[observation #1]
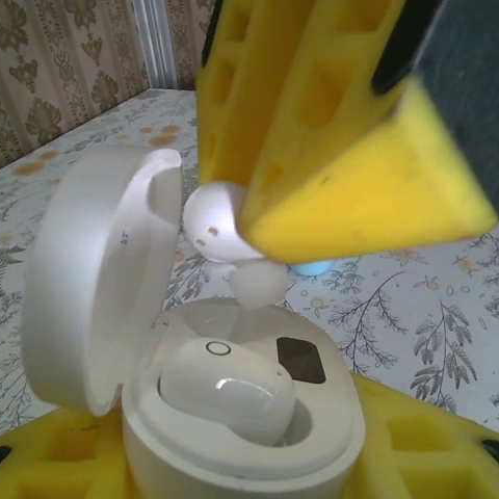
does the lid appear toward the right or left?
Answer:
left
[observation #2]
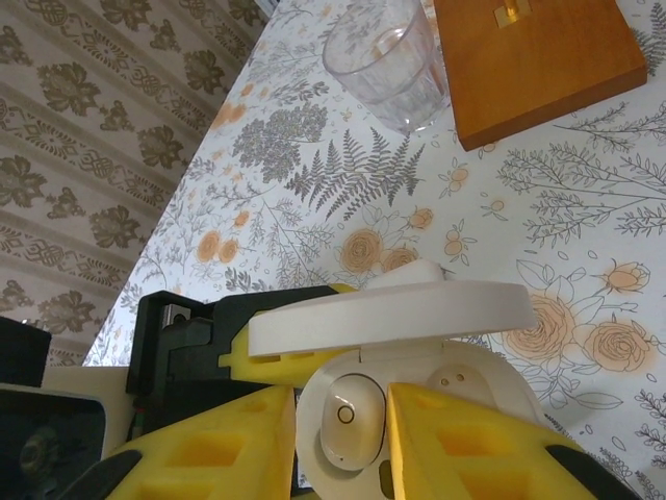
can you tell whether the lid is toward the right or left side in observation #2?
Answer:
right
